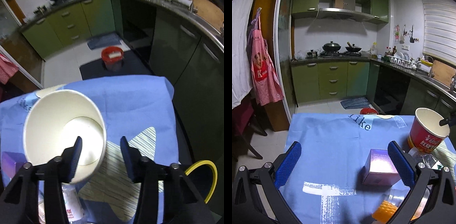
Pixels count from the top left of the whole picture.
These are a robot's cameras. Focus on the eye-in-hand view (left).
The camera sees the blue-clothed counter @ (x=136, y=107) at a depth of 22 cm.
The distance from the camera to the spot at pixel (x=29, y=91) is 115 cm.
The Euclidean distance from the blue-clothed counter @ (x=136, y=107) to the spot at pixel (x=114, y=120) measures 6 cm.
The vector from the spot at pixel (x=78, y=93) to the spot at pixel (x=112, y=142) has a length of 13 cm.
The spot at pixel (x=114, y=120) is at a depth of 22 cm.
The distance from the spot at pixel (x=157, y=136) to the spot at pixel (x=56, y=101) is 20 cm.
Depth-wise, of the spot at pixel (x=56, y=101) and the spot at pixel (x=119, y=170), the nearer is the spot at pixel (x=56, y=101).
